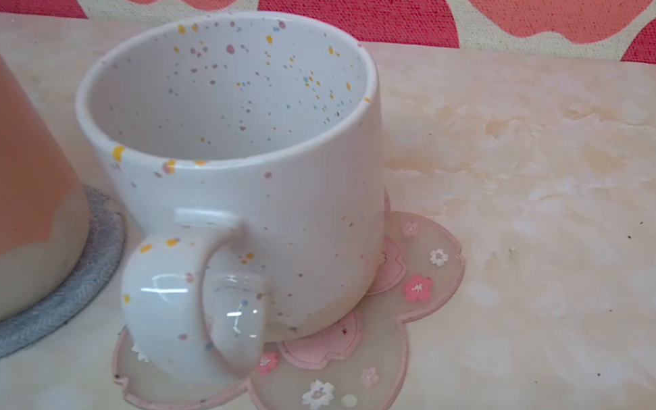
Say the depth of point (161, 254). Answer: 0.119 meters from the camera.
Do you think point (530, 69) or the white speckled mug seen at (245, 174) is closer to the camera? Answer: The white speckled mug seen at (245, 174) is nearer the lens.
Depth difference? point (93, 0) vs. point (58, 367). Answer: by 0.278 meters
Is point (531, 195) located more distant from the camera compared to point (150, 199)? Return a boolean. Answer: true
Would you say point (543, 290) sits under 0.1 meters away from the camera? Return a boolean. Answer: false
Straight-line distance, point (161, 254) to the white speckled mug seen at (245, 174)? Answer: Roughly 0.028 meters.
